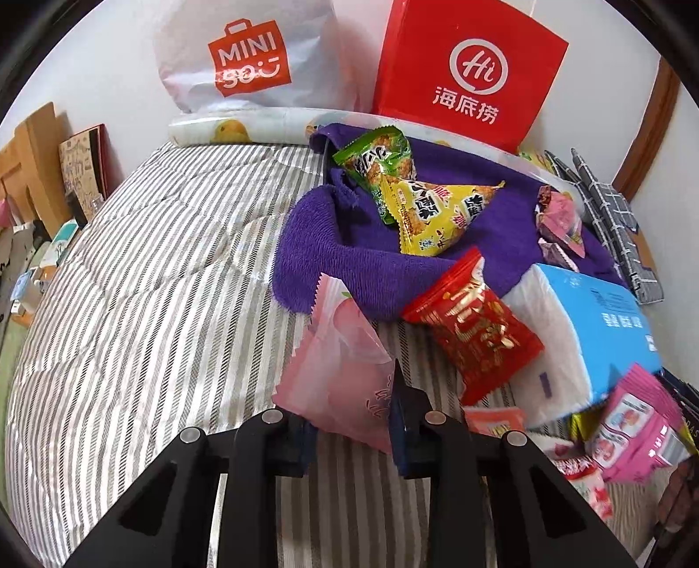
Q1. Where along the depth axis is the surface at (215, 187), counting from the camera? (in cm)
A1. Estimated at 21.7 cm.

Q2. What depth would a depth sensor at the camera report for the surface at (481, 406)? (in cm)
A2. Somewhere near 12.7 cm.

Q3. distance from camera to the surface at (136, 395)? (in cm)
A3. Around 9.9 cm.

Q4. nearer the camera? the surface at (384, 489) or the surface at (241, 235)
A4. It's the surface at (384, 489).

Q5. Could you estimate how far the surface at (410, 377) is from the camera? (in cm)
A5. 13.5 cm from the camera.

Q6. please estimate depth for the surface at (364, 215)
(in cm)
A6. I'd say 20.8 cm.

